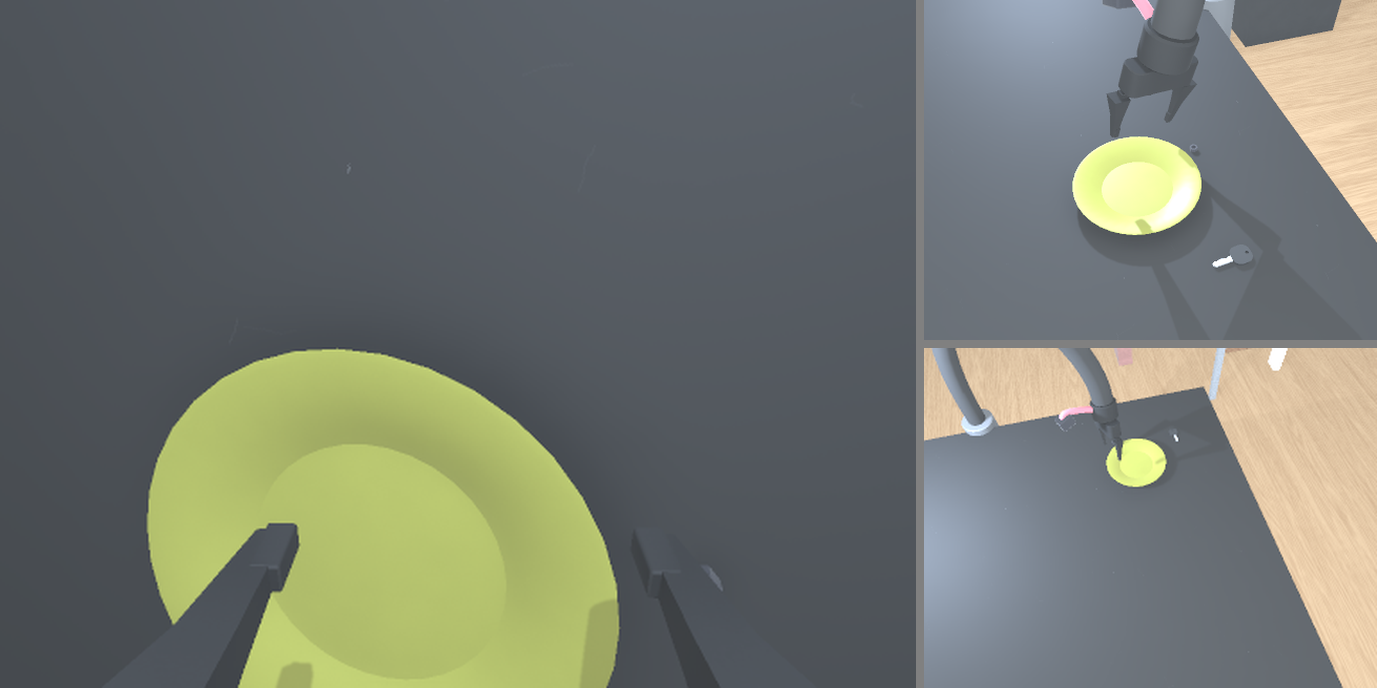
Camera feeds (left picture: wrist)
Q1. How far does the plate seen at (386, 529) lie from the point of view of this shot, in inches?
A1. ~7.9 in

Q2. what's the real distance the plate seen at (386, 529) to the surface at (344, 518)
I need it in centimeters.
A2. ~1.5 cm

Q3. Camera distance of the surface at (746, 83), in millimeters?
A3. ~145 mm

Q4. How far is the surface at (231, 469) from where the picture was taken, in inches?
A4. ~7.9 in

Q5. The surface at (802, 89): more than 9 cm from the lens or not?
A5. Yes

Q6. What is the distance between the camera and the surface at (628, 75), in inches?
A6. ~5.9 in

